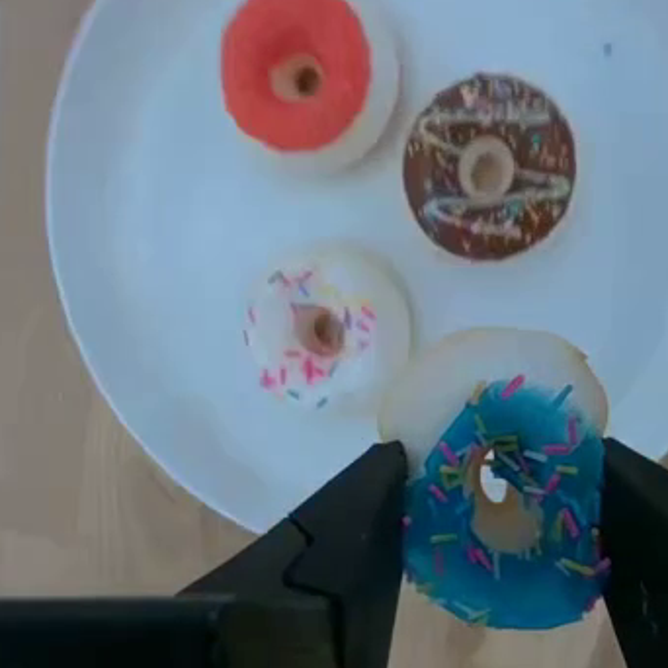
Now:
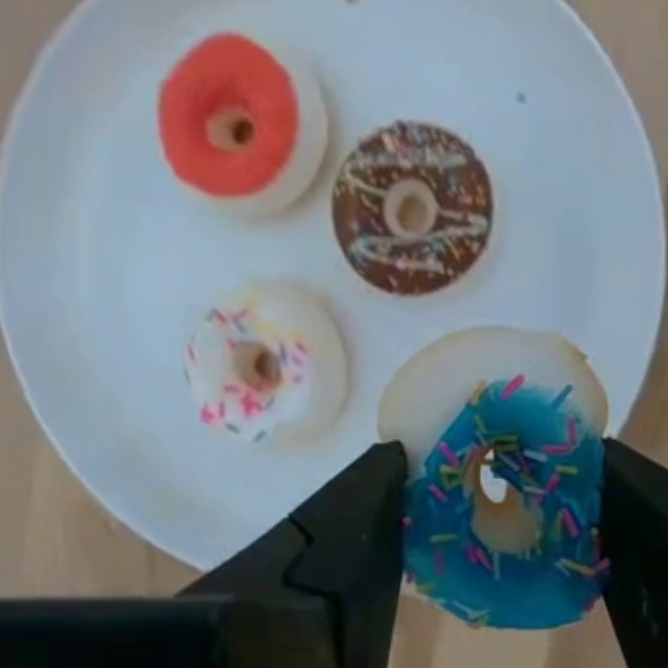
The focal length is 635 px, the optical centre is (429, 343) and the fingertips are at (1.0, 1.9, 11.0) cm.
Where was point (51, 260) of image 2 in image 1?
[107, 216]
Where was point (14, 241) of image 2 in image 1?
[69, 195]
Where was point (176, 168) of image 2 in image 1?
[238, 121]
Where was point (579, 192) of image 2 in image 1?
out of view
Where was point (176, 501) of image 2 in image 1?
[234, 465]
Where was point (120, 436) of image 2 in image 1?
[177, 399]
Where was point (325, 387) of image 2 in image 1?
[390, 354]
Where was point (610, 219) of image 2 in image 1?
out of view
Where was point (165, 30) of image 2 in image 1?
out of view
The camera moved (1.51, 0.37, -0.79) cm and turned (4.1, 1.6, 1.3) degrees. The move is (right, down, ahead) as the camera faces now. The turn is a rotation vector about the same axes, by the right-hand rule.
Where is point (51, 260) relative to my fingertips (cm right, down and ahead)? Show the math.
In image 1: (107, 216)
Lens distortion: small
Corrected for the turn = (107, 216) rotated by (-4.1, -1.6, -1.3) degrees = (86, 269)
Parallax in x = 86 - 51 = 35 px
Pixels from centre = 86 - 429 = -343 px
Depth = (focal length * move right - pixels from centre * move ahead) / parallax = (635 * 1.51 - (-343) * (-0.79)) / 35 = (958.85 - 270.97) / 35 = 687.88 / 35 = 19.7 cm
Right of the camera = (x - centre x) * depth / focal length = (51 - 429) * 19.7 / 635 = -11.7 cm
Down from the camera = (y - centre y) * depth / focal length = (260 - 343) * 19.7 / 635 = -2.6 cm
From the fingertips = (right, down, depth) - fingertips = (-11.7, -2.6, 19.7) - (1.0, 1.9, 11.0) = (-12.7, -4.5, 8.7) cm
Between the fingers? no
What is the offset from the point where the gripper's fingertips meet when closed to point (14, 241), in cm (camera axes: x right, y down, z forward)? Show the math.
In image 1: (69, 195)
Lens distortion: small
Corrected for the turn = (69, 195) rotated by (-4.1, -1.6, -1.3) degrees = (48, 249)
Parallax in x = 48 - 14 = 34 px
Pixels from centre = 48 - 429 = -381 px
Depth = (focal length * move right - pixels from centre * move ahead) / parallax = (635 * 1.51 - (-381) * (-0.79)) / 34 = (958.85 - 300.99) / 34 = 657.86 / 34 = 19.3 cm
Right of the camera = (x - centre x) * depth / focal length = (14 - 429) * 19.3 / 635 = -12.6 cm
Down from the camera = (y - centre y) * depth / focal length = (241 - 343) * 19.3 / 635 = -3.1 cm
From the fingertips = (right, down, depth) - fingertips = (-12.6, -3.1, 19.3) - (1.0, 1.9, 11.0) = (-13.6, -5.0, 8.3) cm
Between the fingers? no
